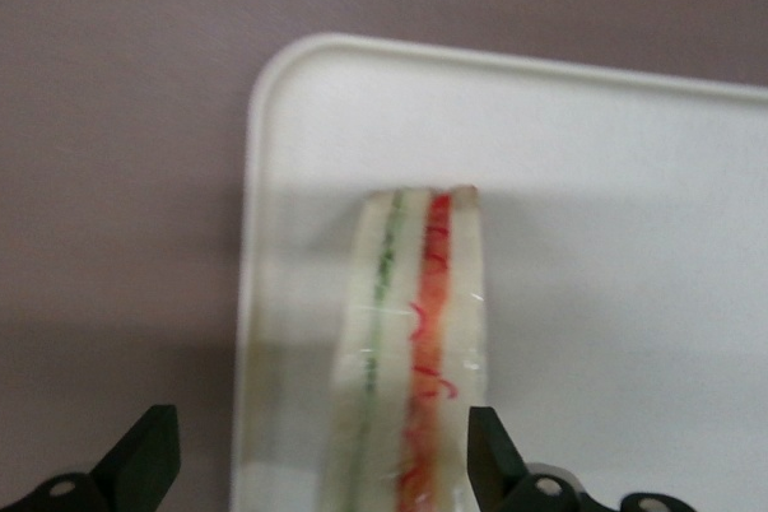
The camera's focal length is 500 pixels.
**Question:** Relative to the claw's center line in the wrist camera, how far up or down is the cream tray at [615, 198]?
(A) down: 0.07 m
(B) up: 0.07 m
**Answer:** (B) up: 0.07 m

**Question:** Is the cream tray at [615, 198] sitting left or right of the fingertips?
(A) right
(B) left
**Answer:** (A) right

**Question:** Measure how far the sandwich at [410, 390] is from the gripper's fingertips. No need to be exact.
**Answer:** 0.03 m.

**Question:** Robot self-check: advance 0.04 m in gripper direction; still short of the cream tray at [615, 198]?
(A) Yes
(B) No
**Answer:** (A) Yes

